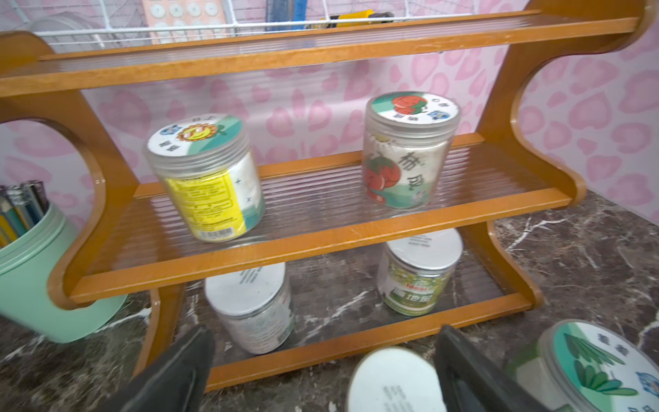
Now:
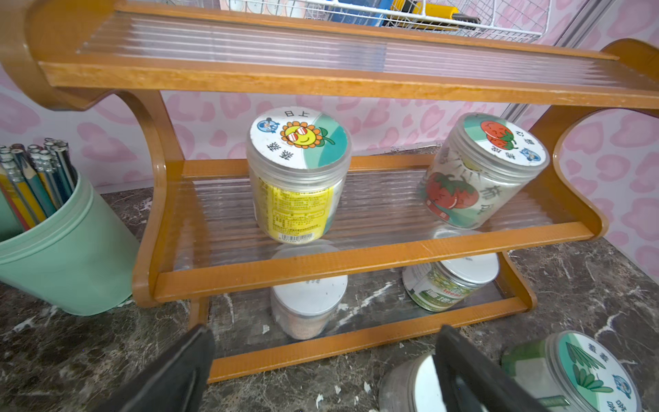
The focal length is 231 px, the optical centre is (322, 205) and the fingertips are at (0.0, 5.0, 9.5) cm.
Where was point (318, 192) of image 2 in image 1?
[207, 178]
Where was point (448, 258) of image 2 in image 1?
[383, 241]
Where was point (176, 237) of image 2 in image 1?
[115, 249]
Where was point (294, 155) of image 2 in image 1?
[181, 147]
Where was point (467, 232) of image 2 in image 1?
[409, 213]
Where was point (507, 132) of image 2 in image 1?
[421, 101]
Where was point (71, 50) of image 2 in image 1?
out of view
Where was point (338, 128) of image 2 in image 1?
[237, 123]
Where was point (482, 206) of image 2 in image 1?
[409, 179]
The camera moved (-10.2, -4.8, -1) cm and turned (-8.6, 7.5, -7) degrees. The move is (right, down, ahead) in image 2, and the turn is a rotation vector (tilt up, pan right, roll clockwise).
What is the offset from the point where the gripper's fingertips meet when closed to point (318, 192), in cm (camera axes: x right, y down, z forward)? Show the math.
Same point in image 1: (207, 178)
Lens distortion: small
Without the rotation = (207, 178) rotated by (8.6, -7.5, 7) degrees = (168, 121)
Shift in x = 168 - 318 = -150 px
Pixels from centre = 168 - 322 = -154 px
Depth = (focal length × move right - pixels from centre × move ahead) / shift = (231 × (-10.2) - (-154) × (-1)) / (-150) = (-2356.2 - 154) / (-150) = -2510.2 / (-150) = 16.7 cm
Right of the camera = (x - centre x) × depth / focal length = (318 - 322) × 16.7 / 231 = -0.3 cm
Down from the camera = (y - centre y) × depth / focal length = (192 - 205) × 16.7 / 231 = -0.9 cm
From the fingertips = (right, down, depth) - fingertips = (-0.3, -0.9, 16.7) - (0.0, 5.0, 9.5) = (-0.3, -5.9, 7.2) cm
If I closed now, would that point be between the fingertips? no
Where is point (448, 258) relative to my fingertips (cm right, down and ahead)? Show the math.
Same point in image 1: (383, 241)
Lens distortion: small
Without the rotation = (383, 241) rotated by (8.6, -7.5, 7) degrees = (348, 211)
Shift in x = 348 - 448 = -100 px
Pixels from centre = 348 - 322 = 26 px
Depth = (focal length × move right - pixels from centre × move ahead) / shift = (231 × (-10.2) - 26 × (-1)) / (-100) = (-2356.2 - (-26)) / (-100) = -2330.2 / (-100) = 23.3 cm
Right of the camera ≈ 12.8 cm
Down from the camera ≈ 5.0 cm
From the fingertips = (right, down, depth) - fingertips = (12.8, 5.0, 23.3) - (0.0, 5.0, 9.5) = (12.8, 0.0, 13.8) cm
If I closed now, would that point be between the fingertips? no
